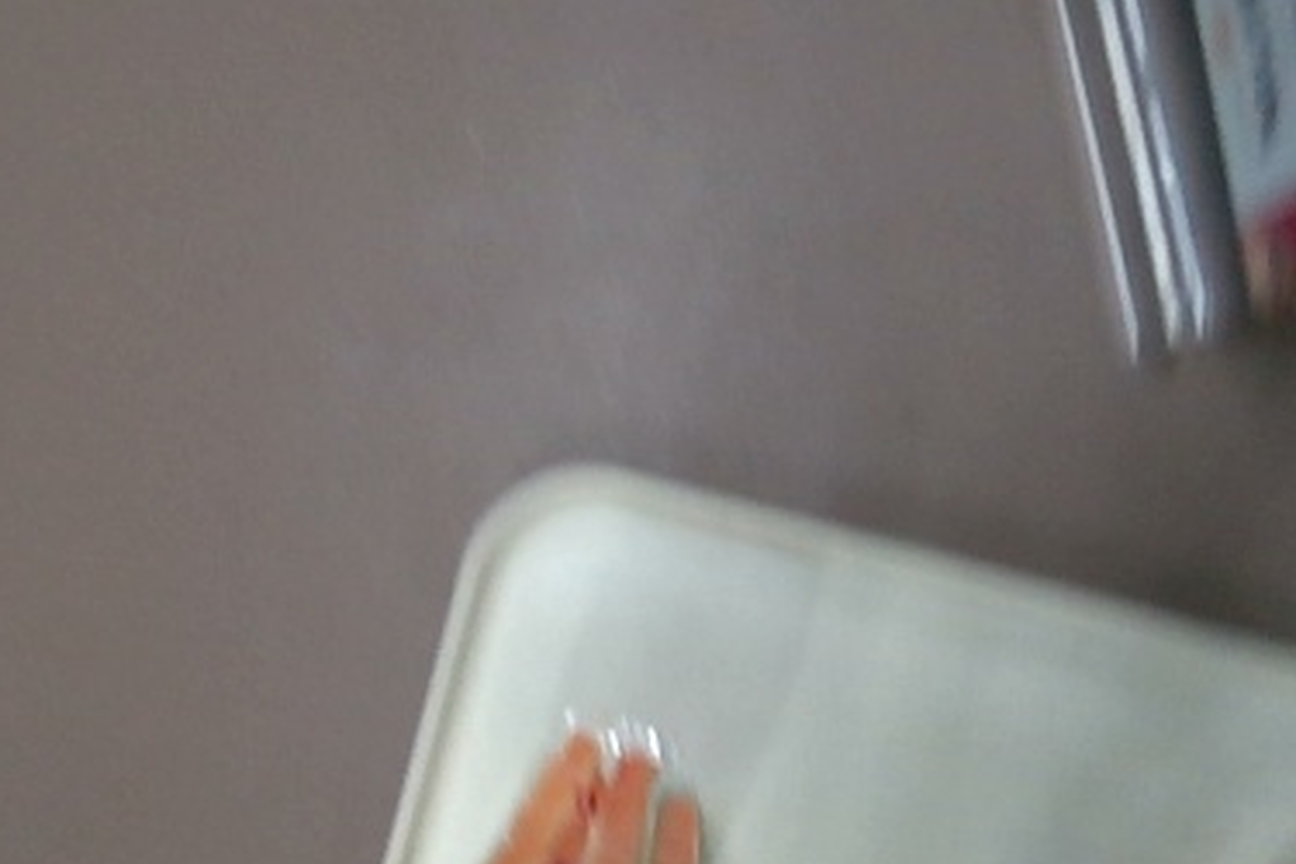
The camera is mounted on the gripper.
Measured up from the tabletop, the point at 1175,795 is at 0 centimetres.
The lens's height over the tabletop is 35 centimetres.
